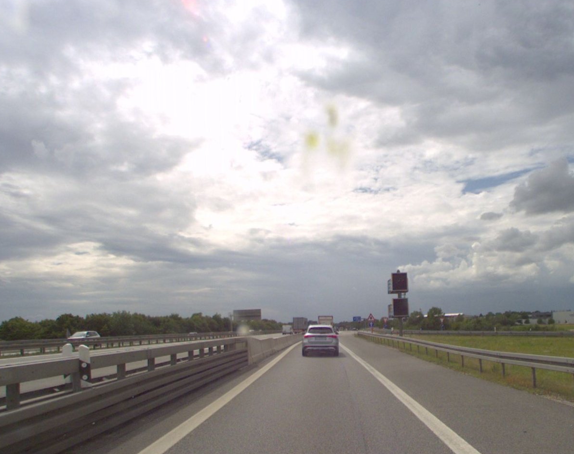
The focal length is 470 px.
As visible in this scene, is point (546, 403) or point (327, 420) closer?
point (327, 420)

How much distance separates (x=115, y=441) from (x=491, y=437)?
5.08 metres

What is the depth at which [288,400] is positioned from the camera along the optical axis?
9172 mm

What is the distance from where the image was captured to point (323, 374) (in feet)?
46.3

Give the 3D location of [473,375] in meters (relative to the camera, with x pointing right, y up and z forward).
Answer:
(5.70, -4.41, 13.30)

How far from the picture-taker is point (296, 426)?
662 cm

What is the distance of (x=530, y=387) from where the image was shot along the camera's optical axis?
1019 cm

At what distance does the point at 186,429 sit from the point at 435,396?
17.2 ft

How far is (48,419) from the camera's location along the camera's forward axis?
4995 millimetres

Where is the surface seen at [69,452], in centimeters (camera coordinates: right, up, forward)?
(-266, -271, 549)

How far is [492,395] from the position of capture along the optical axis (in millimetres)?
8971

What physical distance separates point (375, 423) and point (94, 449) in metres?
3.91

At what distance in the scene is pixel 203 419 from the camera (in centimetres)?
744

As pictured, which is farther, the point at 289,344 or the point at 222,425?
the point at 289,344

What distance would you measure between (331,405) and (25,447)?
5.12 m

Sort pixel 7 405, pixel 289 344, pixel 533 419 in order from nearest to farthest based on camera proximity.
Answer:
pixel 7 405 < pixel 533 419 < pixel 289 344

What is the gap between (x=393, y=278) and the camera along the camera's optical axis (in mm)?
40902

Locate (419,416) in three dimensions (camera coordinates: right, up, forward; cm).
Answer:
(220, -306, 718)

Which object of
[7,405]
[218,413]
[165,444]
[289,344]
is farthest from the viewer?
[289,344]

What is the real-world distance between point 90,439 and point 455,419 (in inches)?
212

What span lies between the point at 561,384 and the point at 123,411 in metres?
10.3

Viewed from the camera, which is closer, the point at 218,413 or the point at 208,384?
the point at 218,413

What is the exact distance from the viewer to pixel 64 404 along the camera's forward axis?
5.37 metres
